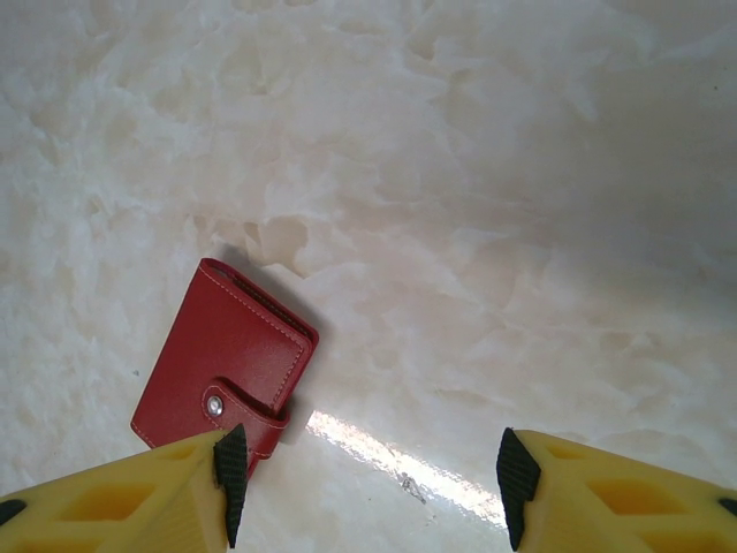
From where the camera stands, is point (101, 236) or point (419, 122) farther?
point (101, 236)

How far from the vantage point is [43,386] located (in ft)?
1.033

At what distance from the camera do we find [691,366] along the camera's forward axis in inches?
5.83

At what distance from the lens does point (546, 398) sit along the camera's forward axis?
0.168 meters

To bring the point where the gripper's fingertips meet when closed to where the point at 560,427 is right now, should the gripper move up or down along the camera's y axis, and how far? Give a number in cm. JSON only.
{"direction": "down", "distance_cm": 1.9}

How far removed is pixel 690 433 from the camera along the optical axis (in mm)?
148

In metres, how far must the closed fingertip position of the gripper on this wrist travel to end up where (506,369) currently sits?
0.097

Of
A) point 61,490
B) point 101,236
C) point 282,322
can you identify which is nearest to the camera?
point 61,490

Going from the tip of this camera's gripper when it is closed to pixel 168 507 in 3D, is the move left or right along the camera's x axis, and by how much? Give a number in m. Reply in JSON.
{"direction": "left", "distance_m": 0.028}

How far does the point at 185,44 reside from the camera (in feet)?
0.821

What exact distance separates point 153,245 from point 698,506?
26.9 centimetres

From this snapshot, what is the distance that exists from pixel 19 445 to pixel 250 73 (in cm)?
31.6

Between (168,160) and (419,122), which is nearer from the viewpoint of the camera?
(419,122)

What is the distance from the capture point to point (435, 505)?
18.8cm

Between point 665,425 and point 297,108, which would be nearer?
point 665,425

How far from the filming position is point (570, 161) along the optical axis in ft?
0.538

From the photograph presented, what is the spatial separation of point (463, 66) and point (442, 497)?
17.6 cm

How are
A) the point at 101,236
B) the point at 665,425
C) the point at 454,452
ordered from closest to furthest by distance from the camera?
the point at 665,425 → the point at 454,452 → the point at 101,236

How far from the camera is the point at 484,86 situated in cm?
17.7

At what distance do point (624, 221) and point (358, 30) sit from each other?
13.9 cm

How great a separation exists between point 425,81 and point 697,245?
0.118 meters

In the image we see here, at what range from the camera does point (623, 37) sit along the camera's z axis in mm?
156

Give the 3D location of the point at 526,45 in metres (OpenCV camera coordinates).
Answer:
(0.060, -0.089, 0.170)

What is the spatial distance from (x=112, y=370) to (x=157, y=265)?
77 mm

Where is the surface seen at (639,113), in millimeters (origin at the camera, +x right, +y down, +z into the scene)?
(93, -58, 154)

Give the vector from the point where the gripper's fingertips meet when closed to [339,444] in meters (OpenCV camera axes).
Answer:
(-0.014, 0.040, 0.115)

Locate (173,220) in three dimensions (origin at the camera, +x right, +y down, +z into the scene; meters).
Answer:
(-0.111, -0.034, 0.255)
